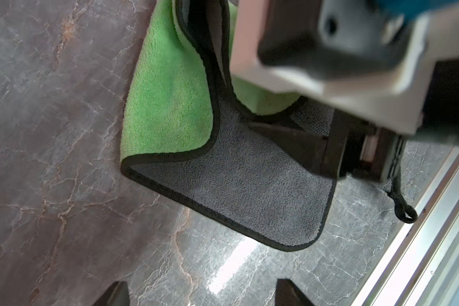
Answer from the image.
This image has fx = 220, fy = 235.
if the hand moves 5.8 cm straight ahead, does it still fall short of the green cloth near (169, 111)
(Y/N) Y
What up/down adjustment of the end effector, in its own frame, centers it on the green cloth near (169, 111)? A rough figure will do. Up by 0.04 m
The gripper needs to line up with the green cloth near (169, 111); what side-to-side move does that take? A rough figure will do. Left by 0.03 m
